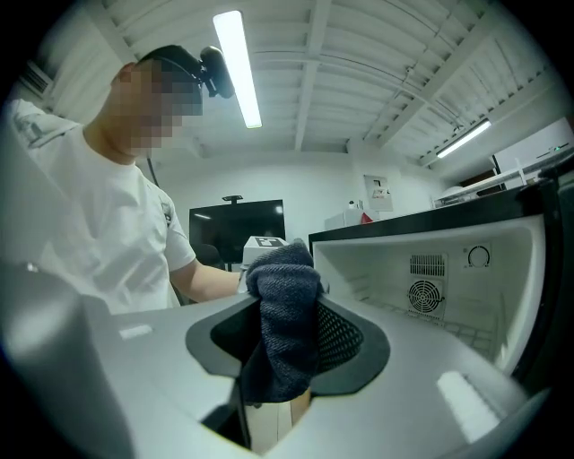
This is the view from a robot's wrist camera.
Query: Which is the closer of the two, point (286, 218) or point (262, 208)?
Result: Point (262, 208), by the look of it.
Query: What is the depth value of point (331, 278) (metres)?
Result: 0.35 m.
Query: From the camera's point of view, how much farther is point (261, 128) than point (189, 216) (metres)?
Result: by 0.25 m
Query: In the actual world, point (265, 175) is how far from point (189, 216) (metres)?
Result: 1.26 m or so.
